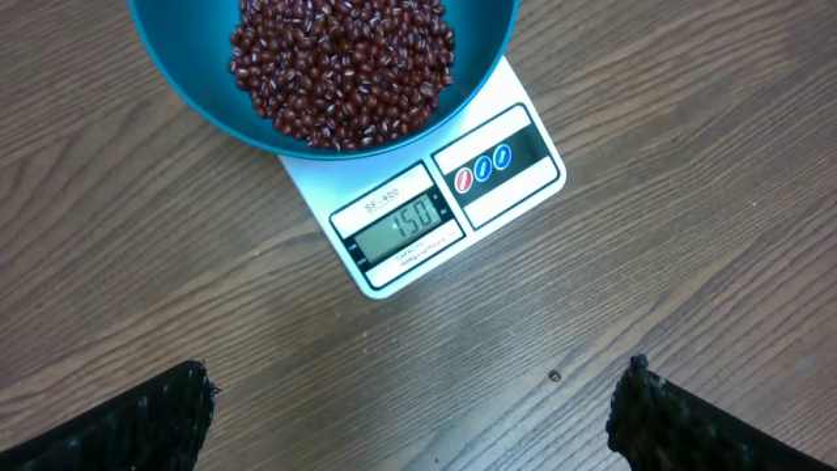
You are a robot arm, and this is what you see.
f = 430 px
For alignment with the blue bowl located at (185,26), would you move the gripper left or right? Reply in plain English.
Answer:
My answer: left.
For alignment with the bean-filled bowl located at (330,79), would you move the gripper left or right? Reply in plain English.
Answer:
My answer: left.
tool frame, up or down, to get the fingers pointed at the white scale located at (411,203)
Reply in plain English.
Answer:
In the end effector's frame, pointing straight at the white scale located at (411,203) requires the gripper to move down.
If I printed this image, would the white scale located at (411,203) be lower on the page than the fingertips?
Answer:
Nope.
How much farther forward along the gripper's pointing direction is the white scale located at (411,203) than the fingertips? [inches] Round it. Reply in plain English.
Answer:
Something like 7 inches.
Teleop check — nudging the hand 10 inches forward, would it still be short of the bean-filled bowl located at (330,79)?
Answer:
nope
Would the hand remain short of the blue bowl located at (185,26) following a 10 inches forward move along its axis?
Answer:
nope
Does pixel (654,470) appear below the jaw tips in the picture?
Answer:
Yep.
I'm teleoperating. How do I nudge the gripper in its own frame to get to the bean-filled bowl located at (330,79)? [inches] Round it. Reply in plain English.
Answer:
It's 2 inches to the left, 2 inches up and 6 inches forward in the gripper's frame.
